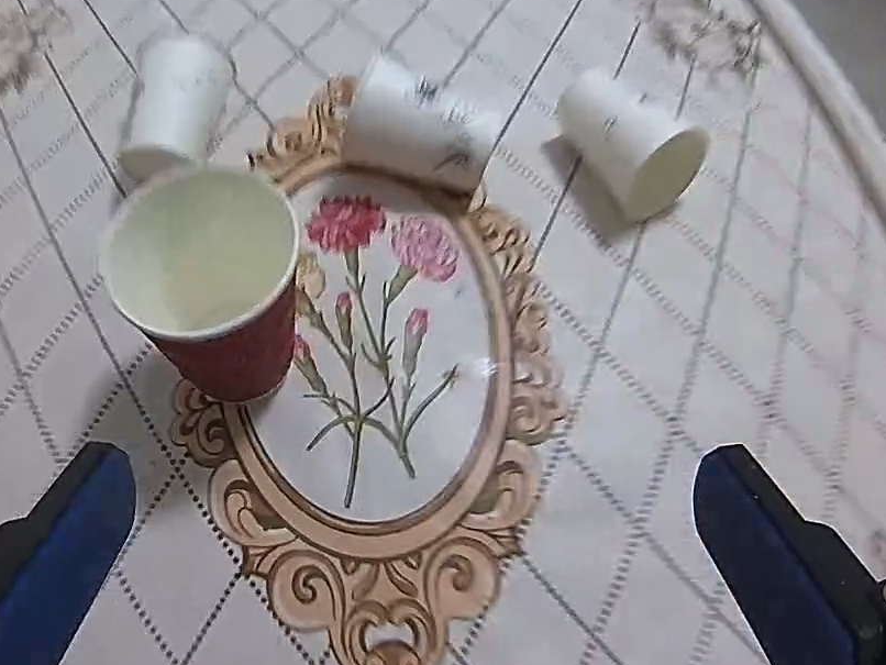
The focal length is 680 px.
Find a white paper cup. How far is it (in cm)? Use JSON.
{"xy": [408, 125], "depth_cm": 40.3}
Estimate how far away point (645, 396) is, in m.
0.369
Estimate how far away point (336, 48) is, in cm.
52.4
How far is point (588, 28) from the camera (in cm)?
55.8
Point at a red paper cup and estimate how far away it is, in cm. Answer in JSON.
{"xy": [200, 250], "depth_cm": 30.1}
